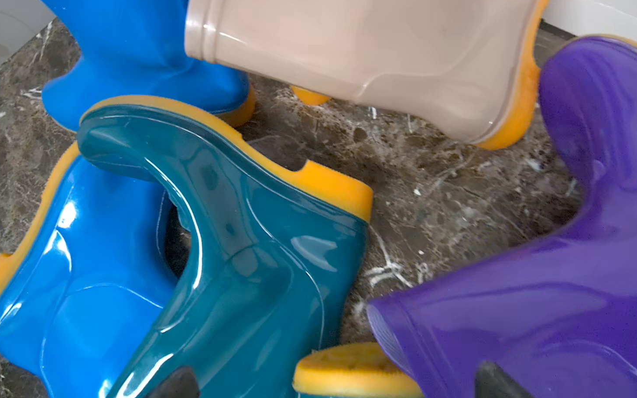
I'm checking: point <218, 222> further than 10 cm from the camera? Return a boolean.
true
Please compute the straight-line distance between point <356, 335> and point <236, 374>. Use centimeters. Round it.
about 10 cm
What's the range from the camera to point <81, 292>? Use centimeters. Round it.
about 25 cm
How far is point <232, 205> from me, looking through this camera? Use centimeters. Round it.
about 23 cm
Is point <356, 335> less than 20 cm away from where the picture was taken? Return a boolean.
false
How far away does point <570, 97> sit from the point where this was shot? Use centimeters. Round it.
about 23 cm
